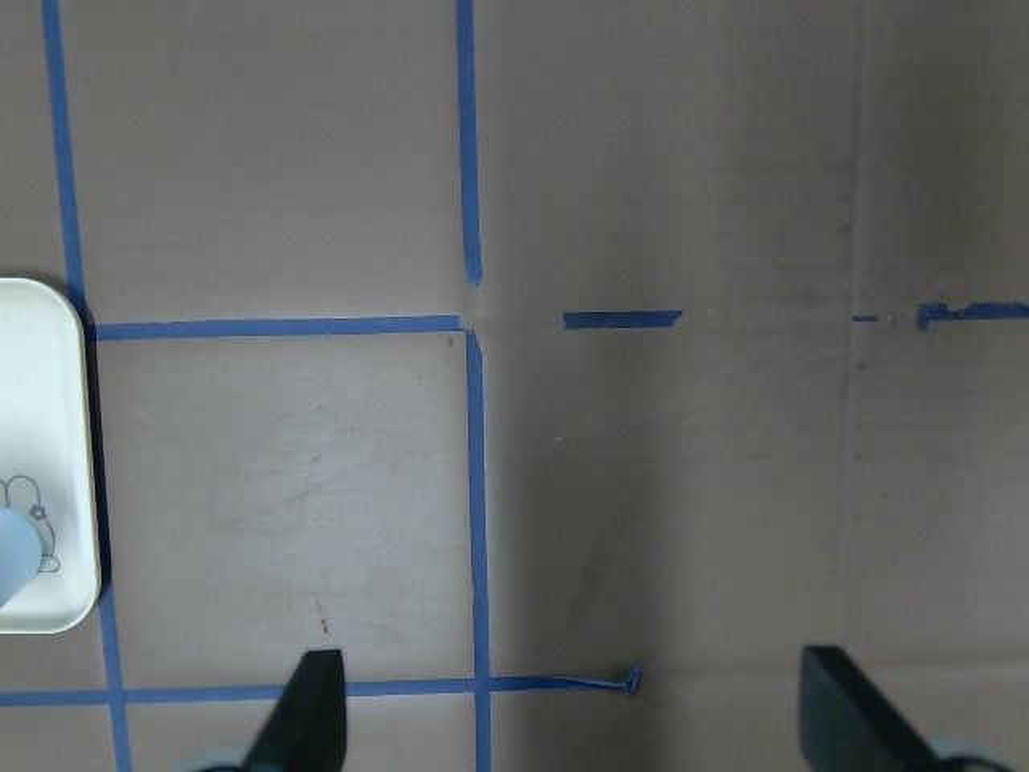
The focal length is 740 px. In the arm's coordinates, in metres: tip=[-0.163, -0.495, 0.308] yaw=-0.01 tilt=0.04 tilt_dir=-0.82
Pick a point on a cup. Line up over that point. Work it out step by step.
Cup: pixel (20, 539)
Going straight down, the gripper lands at: (525, 414)
Offset right in the image ≈ -0.306 m
Offset up in the image ≈ -0.069 m
Image right, in the arm's axes = (cos(yaw), sin(yaw)) = (cos(-0.01), sin(-0.01)) = (1.000, -0.010)
Image up, in the arm's axes = (-sin(yaw), cos(yaw)) = (0.010, 1.000)
Move = offset right × image right + offset up × image up = -0.306 × (1.000, -0.010) + (-0.069) × (0.010, 1.000) = (-0.307, -0.066) m
Goal = tip + move = (-0.163, -0.495) + (-0.307, -0.066) = (-0.470, -0.561) m
Length of the move = √((-0.307)² + (-0.066)²) = 0.314 m
Lined up before moving (within 0.02 m)? 0.314 ≥ 0.02, so no
